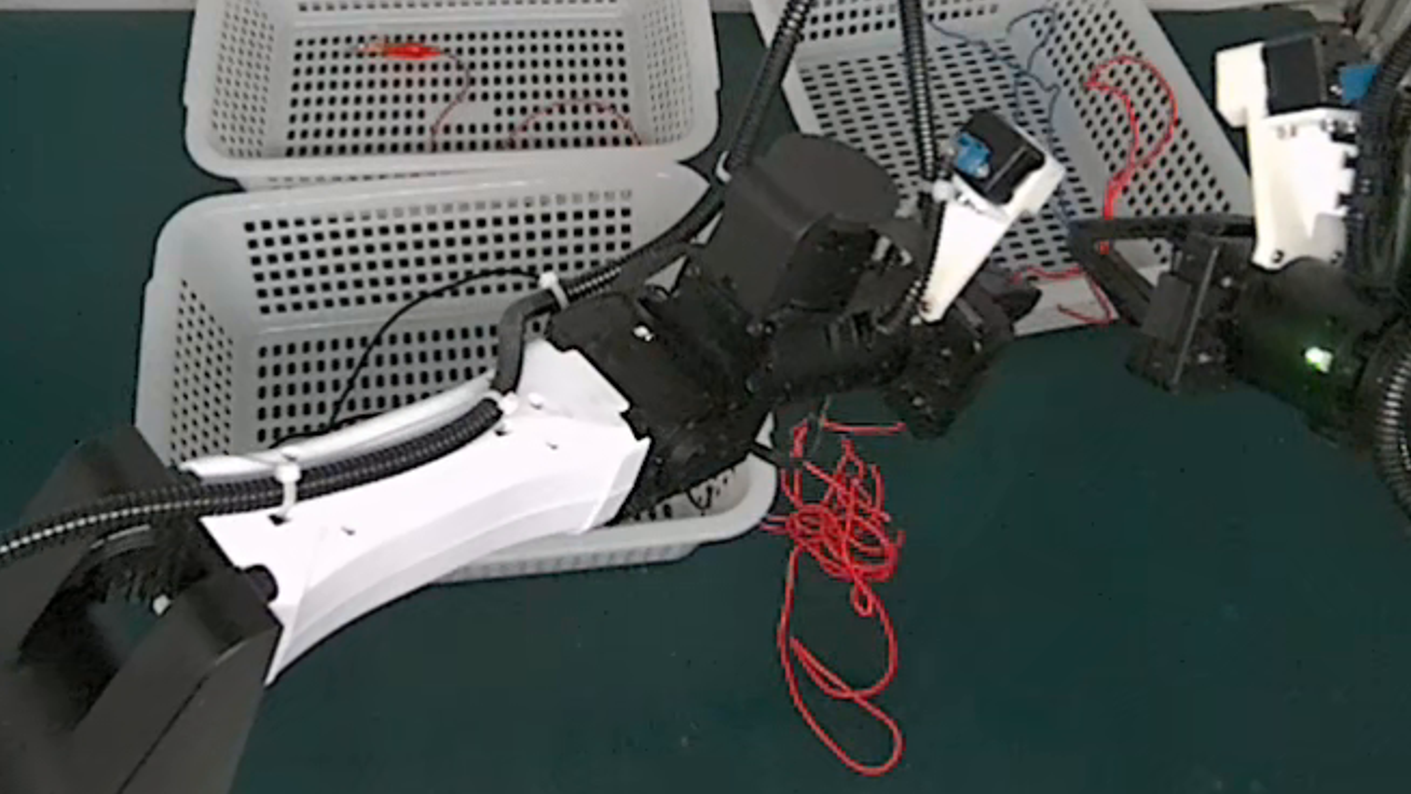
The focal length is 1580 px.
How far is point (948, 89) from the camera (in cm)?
119.4
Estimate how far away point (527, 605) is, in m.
0.914
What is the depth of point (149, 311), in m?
0.946
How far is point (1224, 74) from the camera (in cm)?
64.1
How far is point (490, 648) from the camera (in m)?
0.918
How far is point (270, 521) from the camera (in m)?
0.501
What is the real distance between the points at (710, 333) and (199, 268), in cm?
43.8
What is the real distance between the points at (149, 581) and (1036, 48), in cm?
85.9
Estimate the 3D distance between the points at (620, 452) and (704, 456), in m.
0.052
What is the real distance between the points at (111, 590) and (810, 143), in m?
0.326
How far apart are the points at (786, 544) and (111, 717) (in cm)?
52.5
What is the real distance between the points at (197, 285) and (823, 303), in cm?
47.2
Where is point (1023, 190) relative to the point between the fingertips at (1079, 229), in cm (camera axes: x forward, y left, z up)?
-1.4, 3.0, 1.8
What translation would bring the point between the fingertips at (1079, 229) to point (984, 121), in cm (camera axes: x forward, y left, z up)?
-2.1, 4.9, 4.8
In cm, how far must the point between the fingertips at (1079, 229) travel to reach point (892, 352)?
10.2
